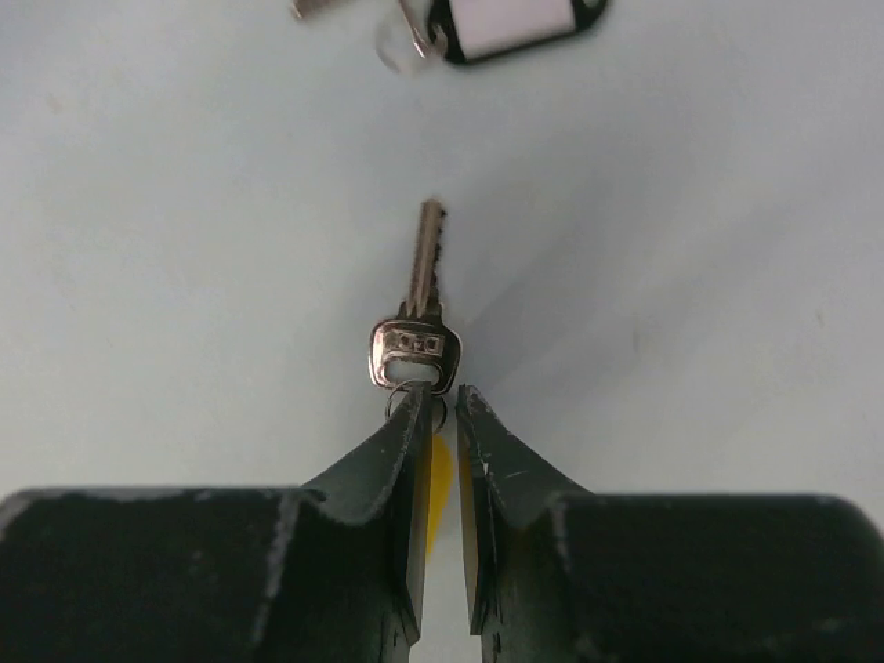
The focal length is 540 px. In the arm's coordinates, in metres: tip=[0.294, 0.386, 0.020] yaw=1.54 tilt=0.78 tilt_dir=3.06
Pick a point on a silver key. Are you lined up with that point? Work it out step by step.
Silver key: pixel (416, 337)
Going straight down, the gripper lands at: (443, 396)
Error right in the image ≈ -0.008 m
Error up in the image ≈ 0.017 m
Image right, in the arm's axes = (cos(yaw), sin(yaw)) = (cos(1.54), sin(1.54)) = (0.031, 1.000)
Image up, in the arm's axes = (-sin(yaw), cos(yaw)) = (-1.000, 0.031)
Move = error right * image right + error up * image up = -0.008 * (0.031, 1.000) + 0.017 * (-1.000, 0.031) = (-0.017, -0.007) m
Target = tip + move = (0.294, 0.386) + (-0.017, -0.007) = (0.277, 0.379) m
Distance to move = sqrt((-0.017)^2 + (-0.007)^2) = 0.018 m
Lined up (within 0.02 m)? 0.018 < 0.02, so yes
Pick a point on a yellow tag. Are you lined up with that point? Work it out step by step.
Yellow tag: pixel (444, 463)
Going straight down, the gripper lands at: (443, 396)
Error right in the image ≈ 0.000 m
Error up in the image ≈ -0.020 m
Image right, in the arm's axes = (cos(yaw), sin(yaw)) = (cos(1.54), sin(1.54)) = (0.031, 1.000)
Image up, in the arm's axes = (-sin(yaw), cos(yaw)) = (-1.000, 0.031)
Move = error right * image right + error up * image up = 0.000 * (0.031, 1.000) + (-0.020) * (-1.000, 0.031) = (0.020, -0.001) m
Target = tip + move = (0.294, 0.386) + (0.020, -0.001) = (0.314, 0.385) m
Distance to move = sqrt(0.020^2 + (-0.001)^2) = 0.02002 m
Lined up (within 0.02 m)? 0.02002 >= 0.02, so no
